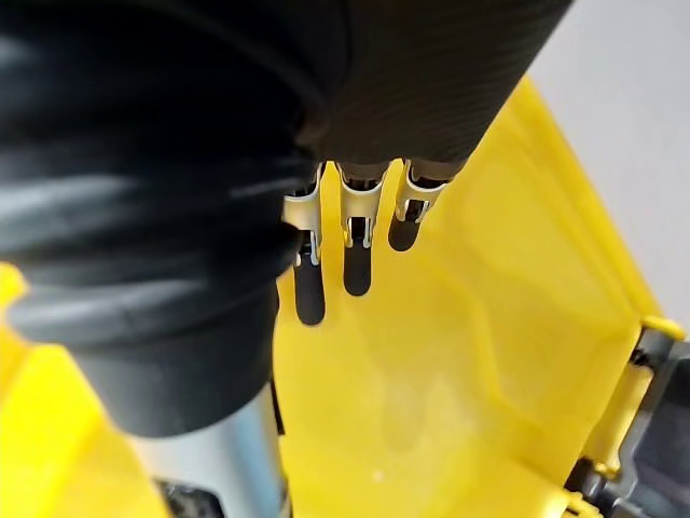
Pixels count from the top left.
The camera sees the spot at pixel (491,349) at a depth of 9.4 inches.
The camera is separated from the spot at pixel (271,430) by 2.8 inches.
The scene depth at the spot at pixel (678,124) is 13.5 inches.
Seen from the camera, the spot at pixel (446,163) lies at a depth of 3.9 inches.
